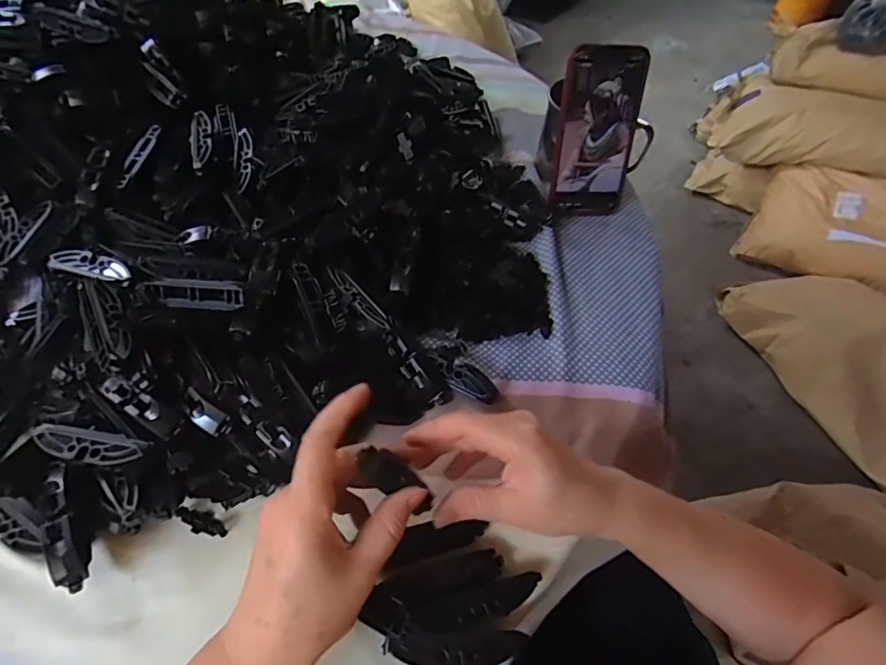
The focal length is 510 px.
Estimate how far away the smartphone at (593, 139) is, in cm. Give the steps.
Edges: (612, 44), (578, 214)
Real span parallel to the image plane ≈ 17.2 cm
Span in pixels = √((612 − 578)² + (214 − 44)²) = 173 px
Distance = focal length × real span / span in pixels = 510 × 17.2 / 173 = 50.7 cm
